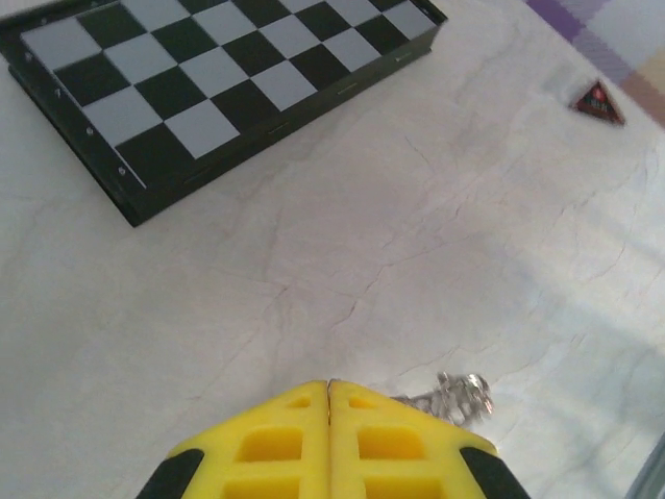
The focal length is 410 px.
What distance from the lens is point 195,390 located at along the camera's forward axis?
0.891ft

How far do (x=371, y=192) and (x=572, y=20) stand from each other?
444 millimetres

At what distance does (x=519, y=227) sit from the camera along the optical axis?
381 mm

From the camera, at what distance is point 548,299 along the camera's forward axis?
35.8 centimetres

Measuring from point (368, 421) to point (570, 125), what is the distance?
486 millimetres

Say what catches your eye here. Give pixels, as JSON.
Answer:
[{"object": "ring", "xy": [461, 396]}]

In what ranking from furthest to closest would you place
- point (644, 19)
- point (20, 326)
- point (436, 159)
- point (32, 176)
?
point (644, 19) > point (436, 159) > point (32, 176) > point (20, 326)

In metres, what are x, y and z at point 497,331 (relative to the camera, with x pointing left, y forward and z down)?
(-0.136, 0.336, 0.068)

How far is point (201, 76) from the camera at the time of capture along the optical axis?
31.9 cm

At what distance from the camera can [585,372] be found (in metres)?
0.339

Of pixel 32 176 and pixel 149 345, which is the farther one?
pixel 32 176

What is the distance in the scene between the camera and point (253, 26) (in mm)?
351

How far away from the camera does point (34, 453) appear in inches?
9.44

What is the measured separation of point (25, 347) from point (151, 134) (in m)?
0.164

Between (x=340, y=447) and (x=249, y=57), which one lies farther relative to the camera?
(x=249, y=57)

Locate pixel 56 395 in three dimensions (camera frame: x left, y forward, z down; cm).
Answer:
(17.4, 25.3, 9.2)

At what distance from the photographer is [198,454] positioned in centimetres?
6.3

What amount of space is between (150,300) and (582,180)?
423mm
